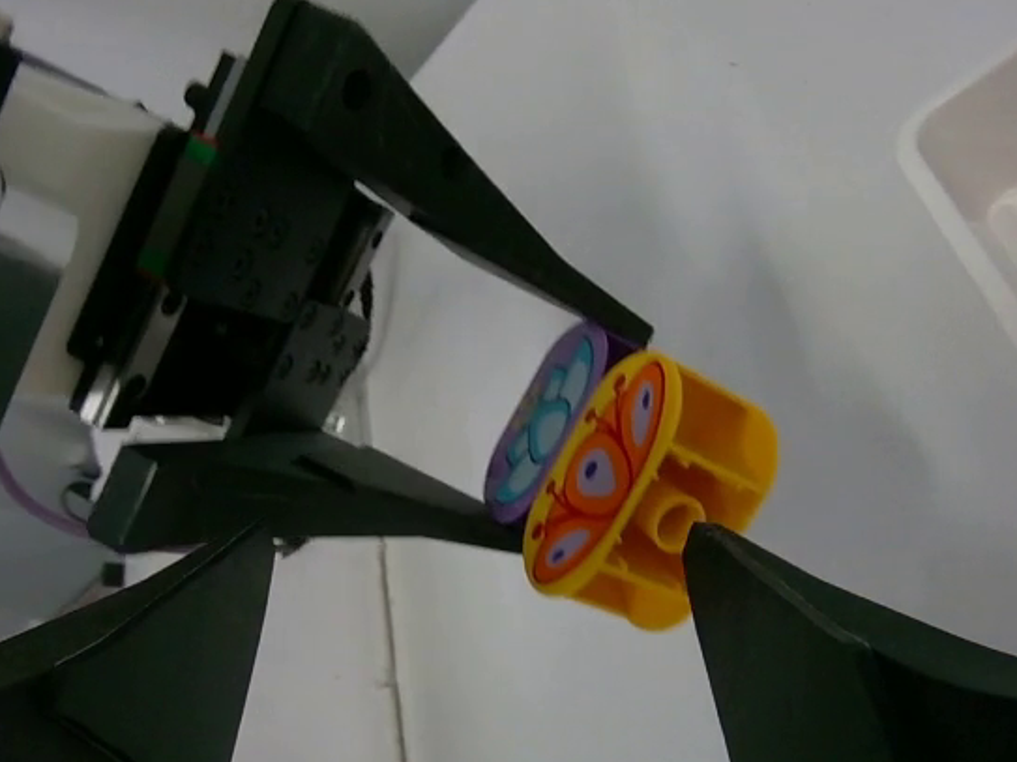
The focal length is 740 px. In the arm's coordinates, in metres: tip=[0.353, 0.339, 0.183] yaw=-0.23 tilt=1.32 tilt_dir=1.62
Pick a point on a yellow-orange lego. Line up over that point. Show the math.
Yellow-orange lego: at (656, 491)
Spot straight below the gripper: (477, 541)
Error right in the picture ~ 0.021 m
Error up in the picture ~ 0.012 m
Picture right, in the arm's axes = (cos(yaw), sin(yaw)) = (cos(-0.23), sin(-0.23)) = (0.974, -0.228)
Picture up, in the arm's axes = (-sin(yaw), cos(yaw)) = (0.228, 0.974)
Move = error right * picture right + error up * picture up = 0.021 * (0.974, -0.228) + 0.012 * (0.228, 0.974) = (0.023, 0.007) m
New position = tip + move = (0.353, 0.339) + (0.023, 0.007) = (0.376, 0.346) m
Distance to move = sqrt(0.023**2 + 0.007**2) = 0.024 m
Lined up before the move (within 0.02 m)? 0.024 >= 0.02, so no
